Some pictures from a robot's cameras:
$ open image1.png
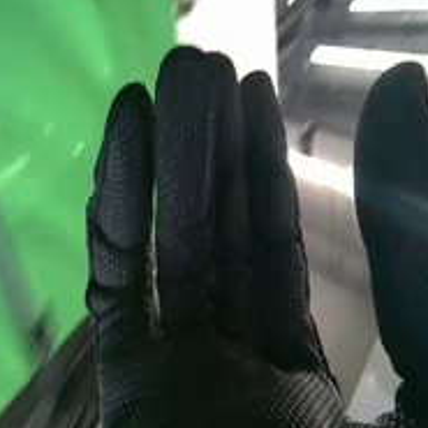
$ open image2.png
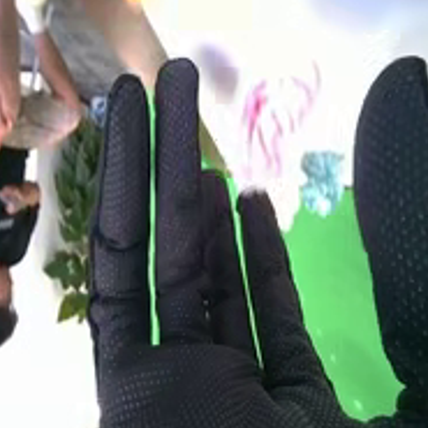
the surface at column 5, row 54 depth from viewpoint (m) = 1.119
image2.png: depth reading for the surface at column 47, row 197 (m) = 2.728
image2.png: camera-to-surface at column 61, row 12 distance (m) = 1.384
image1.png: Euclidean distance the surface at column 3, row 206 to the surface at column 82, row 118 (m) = 0.347
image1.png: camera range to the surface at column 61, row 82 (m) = 1.051
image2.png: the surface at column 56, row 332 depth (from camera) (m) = 2.839
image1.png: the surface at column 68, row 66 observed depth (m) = 1.054
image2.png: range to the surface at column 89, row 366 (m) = 3.390
